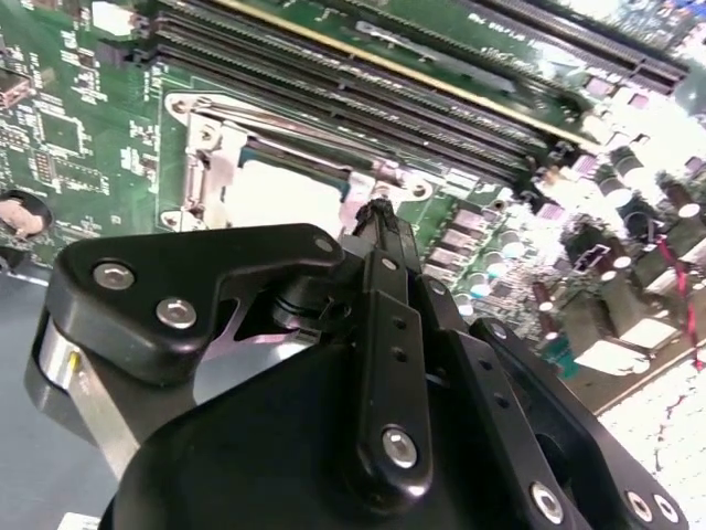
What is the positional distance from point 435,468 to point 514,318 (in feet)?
0.525

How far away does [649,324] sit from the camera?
0.560ft

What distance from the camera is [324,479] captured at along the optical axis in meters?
0.063

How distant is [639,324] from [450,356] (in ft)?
0.390

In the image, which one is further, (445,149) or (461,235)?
(461,235)

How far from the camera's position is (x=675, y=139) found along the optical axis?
0.149 metres

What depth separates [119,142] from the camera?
0.565 feet

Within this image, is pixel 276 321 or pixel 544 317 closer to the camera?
pixel 276 321

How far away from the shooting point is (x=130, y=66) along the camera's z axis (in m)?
0.135

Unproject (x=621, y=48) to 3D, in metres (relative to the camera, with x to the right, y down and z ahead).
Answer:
(0.077, -0.061, 0.123)

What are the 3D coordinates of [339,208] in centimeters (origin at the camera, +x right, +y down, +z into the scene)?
(-0.5, -2.1, 17.4)

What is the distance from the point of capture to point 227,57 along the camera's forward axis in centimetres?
14.2

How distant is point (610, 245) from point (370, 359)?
0.141m

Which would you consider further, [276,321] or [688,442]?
[688,442]

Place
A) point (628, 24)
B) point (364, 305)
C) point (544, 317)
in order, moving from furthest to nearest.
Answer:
point (544, 317) > point (628, 24) > point (364, 305)

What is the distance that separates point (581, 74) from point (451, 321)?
9.1 cm

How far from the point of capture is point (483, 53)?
0.447ft

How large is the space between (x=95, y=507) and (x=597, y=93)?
237 millimetres

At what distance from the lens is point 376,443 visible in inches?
2.48

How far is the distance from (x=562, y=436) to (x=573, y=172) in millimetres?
87

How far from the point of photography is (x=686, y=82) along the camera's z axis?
0.136 m

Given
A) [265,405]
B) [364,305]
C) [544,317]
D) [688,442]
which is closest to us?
[265,405]

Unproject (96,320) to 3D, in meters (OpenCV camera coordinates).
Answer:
(-0.040, 0.009, 0.068)
